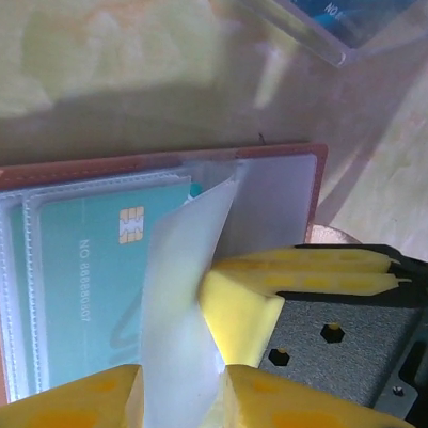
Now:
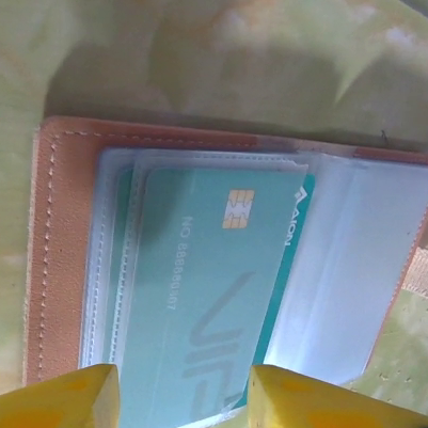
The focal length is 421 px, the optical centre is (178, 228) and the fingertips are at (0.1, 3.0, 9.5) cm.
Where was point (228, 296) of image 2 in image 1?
[139, 301]
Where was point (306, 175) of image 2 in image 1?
[191, 184]
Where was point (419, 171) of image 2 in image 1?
[299, 159]
